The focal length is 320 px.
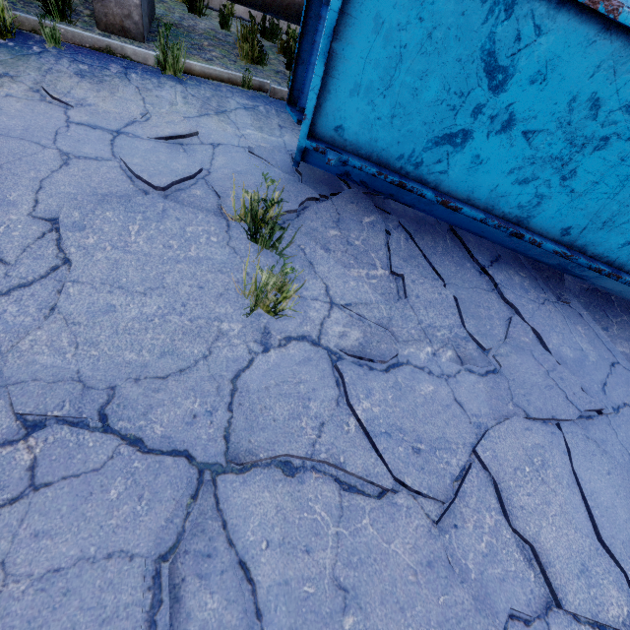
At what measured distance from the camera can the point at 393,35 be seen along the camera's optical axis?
6.74 feet

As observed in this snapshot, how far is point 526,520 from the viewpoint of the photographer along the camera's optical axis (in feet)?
6.21

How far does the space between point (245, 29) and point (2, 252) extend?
18.5 ft

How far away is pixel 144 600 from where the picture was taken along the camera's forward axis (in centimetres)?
126

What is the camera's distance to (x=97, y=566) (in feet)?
4.14

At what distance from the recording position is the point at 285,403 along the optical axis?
1.90m

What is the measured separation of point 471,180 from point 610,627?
2.98 metres

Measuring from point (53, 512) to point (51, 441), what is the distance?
30cm

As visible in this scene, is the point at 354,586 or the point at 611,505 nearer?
the point at 354,586

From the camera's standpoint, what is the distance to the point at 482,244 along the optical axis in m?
3.76

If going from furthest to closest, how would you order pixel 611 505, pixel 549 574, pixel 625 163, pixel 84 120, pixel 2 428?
pixel 84 120, pixel 625 163, pixel 611 505, pixel 549 574, pixel 2 428

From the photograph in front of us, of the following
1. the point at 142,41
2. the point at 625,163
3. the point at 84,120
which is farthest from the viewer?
the point at 142,41

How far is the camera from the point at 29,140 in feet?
8.65

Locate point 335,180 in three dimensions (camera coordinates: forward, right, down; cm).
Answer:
(368, 24, -157)

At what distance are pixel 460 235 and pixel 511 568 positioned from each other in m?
3.08

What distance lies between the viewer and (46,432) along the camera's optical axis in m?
1.44

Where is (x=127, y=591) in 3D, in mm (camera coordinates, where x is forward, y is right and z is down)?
(1251, -745, 1097)

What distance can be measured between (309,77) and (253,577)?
3.52m

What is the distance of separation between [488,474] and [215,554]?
166cm

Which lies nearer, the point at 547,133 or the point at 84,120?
the point at 547,133

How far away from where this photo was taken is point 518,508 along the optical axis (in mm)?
1923

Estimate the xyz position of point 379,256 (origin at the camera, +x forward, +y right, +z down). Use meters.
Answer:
(3.03, 0.62, -0.56)

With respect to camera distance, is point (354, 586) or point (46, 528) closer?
point (46, 528)
